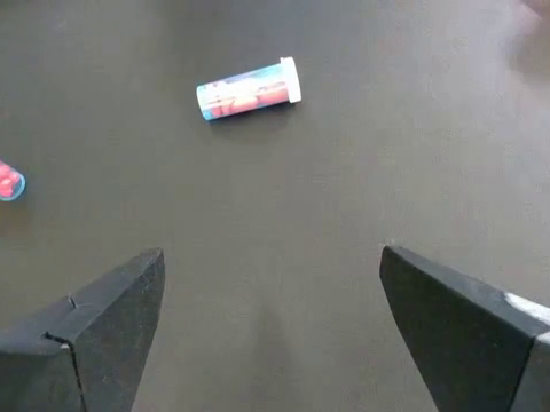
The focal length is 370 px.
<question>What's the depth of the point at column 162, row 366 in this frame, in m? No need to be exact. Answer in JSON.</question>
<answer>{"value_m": 0.19}</answer>
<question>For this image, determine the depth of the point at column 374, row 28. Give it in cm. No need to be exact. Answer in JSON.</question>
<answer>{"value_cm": 26}</answer>
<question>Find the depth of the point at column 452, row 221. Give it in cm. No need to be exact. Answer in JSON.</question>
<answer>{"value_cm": 20}</answer>
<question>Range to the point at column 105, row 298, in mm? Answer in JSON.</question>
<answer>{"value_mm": 72}</answer>
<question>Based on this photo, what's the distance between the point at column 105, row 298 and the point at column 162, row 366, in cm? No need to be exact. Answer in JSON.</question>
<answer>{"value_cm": 14}</answer>
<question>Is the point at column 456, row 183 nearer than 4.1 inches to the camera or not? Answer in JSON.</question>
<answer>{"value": false}</answer>
